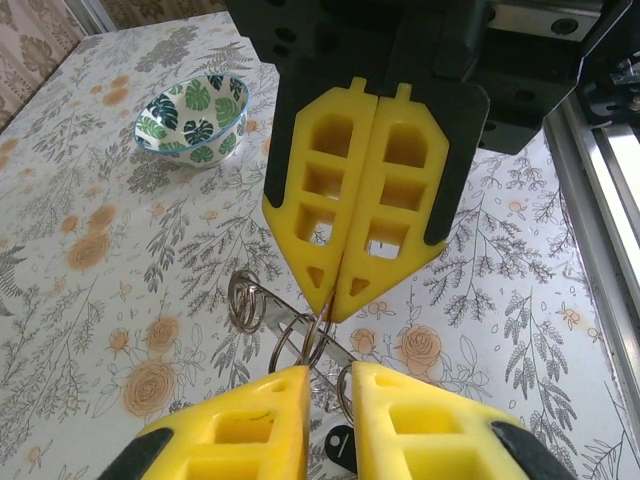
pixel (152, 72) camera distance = 57.4 cm
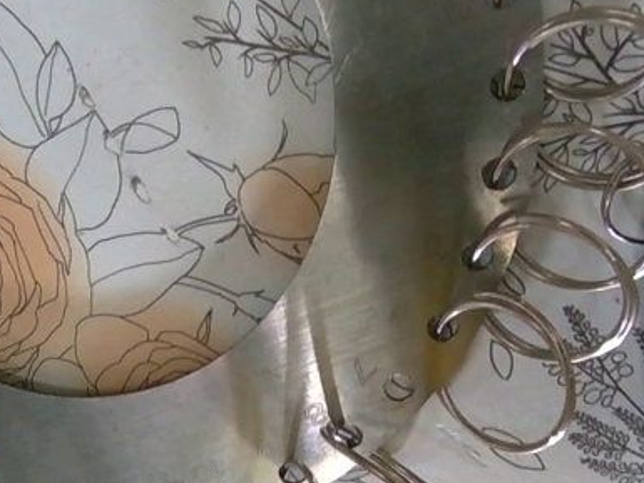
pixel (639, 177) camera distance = 9.0 cm
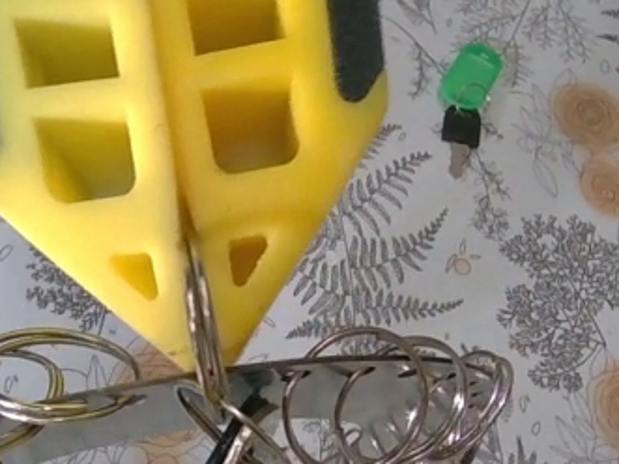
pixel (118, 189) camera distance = 9.2 cm
